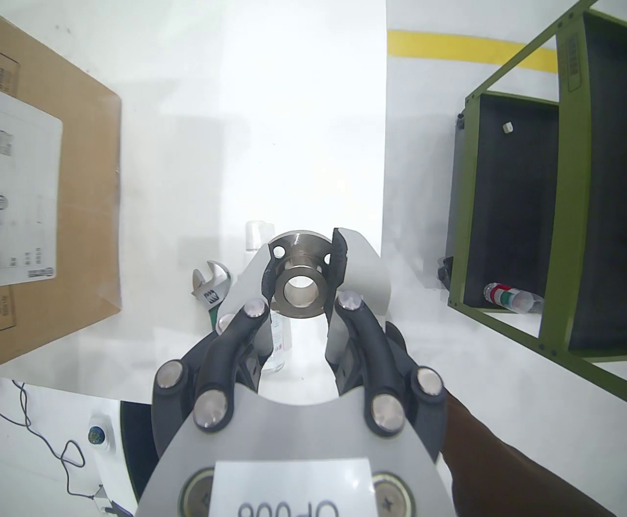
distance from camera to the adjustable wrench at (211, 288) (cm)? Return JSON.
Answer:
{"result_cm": 24.2}
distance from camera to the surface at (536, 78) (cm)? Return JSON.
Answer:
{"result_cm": 74.0}
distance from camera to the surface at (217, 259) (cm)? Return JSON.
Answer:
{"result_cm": 24.7}
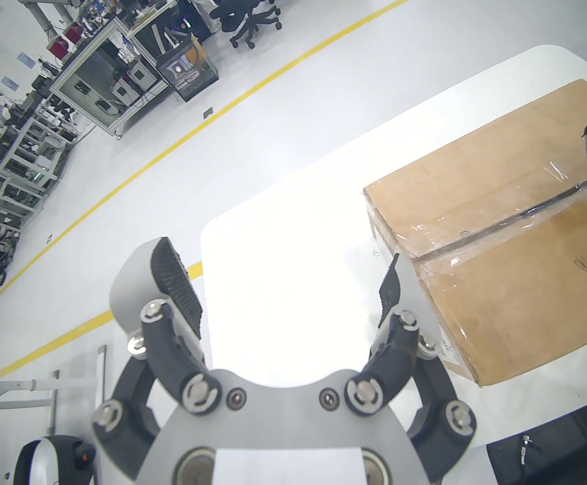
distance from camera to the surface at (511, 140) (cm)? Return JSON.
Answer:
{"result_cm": 22.7}
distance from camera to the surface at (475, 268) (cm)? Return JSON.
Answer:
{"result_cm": 19.8}
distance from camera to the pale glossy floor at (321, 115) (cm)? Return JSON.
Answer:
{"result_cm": 146.6}
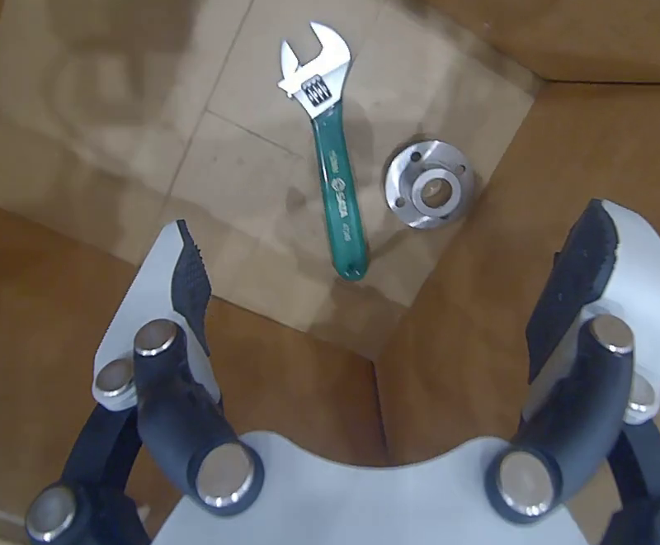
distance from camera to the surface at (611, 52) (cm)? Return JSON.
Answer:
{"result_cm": 12.7}
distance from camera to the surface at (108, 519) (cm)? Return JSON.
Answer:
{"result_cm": 7.8}
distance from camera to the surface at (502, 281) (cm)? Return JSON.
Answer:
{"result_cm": 19.6}
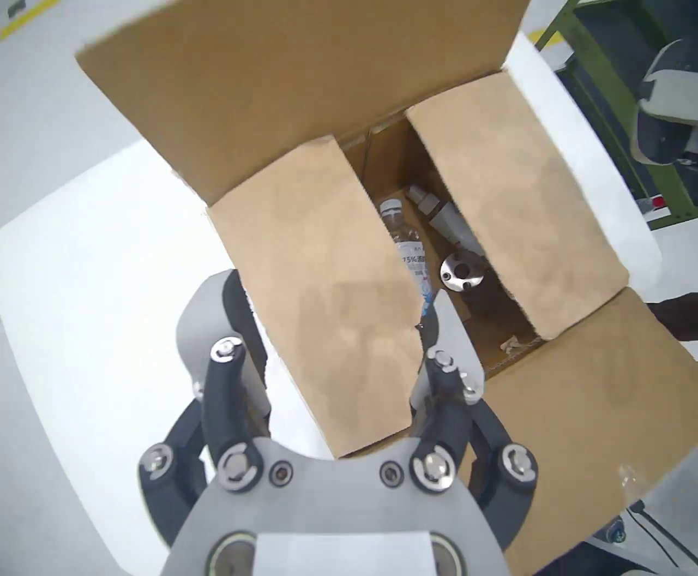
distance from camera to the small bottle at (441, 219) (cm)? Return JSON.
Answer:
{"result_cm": 34.6}
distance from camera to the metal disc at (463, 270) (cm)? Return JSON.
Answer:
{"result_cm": 35.0}
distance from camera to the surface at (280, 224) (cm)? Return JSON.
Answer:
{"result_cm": 20.7}
